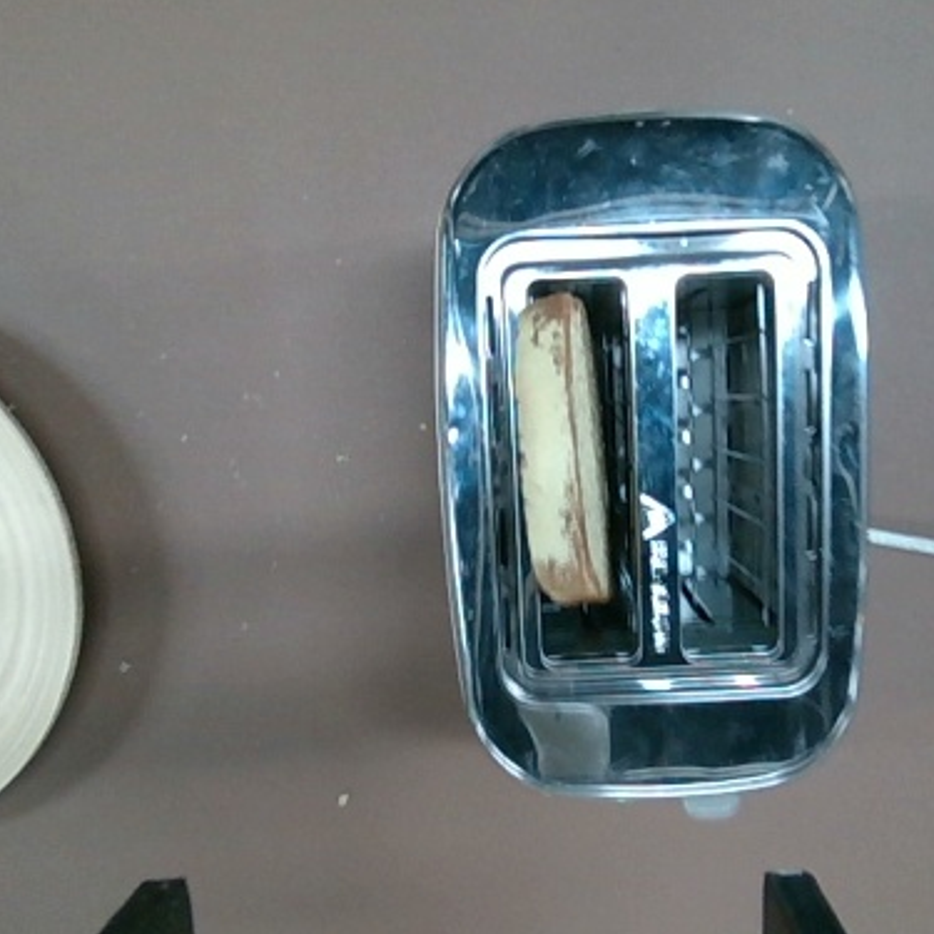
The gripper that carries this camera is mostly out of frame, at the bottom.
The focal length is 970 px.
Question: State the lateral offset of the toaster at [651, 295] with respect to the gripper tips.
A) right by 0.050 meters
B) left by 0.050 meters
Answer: A)

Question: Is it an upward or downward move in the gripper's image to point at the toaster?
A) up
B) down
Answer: A)

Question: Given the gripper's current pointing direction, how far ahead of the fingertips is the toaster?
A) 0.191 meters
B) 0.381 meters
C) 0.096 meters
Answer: A)

